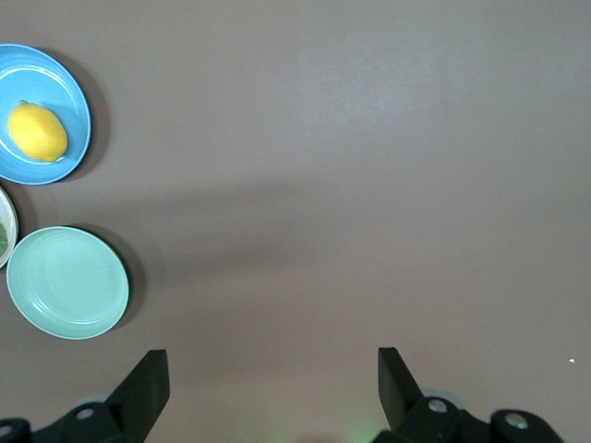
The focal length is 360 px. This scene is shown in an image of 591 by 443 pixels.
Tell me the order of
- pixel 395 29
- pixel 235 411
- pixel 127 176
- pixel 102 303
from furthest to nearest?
pixel 235 411 → pixel 102 303 → pixel 127 176 → pixel 395 29

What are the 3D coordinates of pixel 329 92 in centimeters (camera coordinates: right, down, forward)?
(4.7, -19.4, 53.0)

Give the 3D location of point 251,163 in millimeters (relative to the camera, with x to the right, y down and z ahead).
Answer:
(-71, -92, 555)

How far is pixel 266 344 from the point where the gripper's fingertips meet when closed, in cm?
48.9

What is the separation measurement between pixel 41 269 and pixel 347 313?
51.7 cm

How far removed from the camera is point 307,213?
1.877 feet

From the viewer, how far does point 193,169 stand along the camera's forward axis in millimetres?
558

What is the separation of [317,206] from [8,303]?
55.8 centimetres

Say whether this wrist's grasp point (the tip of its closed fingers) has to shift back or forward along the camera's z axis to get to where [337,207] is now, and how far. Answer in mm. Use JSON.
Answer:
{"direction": "forward", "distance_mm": 405}

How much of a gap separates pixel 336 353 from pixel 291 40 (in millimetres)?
513

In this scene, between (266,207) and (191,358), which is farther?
(191,358)

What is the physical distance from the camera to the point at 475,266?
23.22 inches

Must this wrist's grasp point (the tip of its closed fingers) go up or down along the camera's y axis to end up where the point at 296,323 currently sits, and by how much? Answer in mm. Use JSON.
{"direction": "down", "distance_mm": 113}

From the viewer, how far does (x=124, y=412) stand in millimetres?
113

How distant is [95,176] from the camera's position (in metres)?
0.562

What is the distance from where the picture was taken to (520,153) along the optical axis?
54.7cm

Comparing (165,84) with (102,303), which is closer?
(165,84)

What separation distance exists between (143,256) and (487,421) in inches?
26.47

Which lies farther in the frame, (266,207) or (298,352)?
(298,352)

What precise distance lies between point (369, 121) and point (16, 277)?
615 mm

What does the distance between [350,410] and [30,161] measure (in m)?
0.682

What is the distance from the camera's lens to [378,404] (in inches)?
25.69

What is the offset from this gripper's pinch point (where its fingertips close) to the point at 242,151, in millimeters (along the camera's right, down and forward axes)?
(-74, -170, 387)

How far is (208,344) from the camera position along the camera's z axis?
627mm

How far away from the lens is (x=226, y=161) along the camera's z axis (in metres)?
0.555

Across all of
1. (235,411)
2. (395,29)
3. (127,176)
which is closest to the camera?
(395,29)

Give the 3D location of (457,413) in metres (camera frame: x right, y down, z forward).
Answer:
(0.046, 0.054, 0.101)
